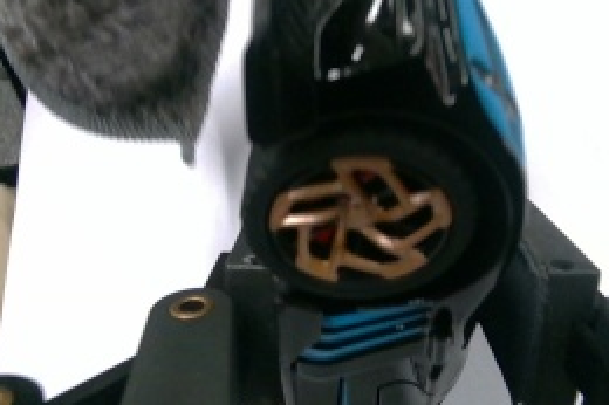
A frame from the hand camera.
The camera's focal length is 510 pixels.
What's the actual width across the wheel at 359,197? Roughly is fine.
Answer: 3 centimeters wide.
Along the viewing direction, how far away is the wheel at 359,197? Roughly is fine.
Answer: Roughly 6 centimeters.
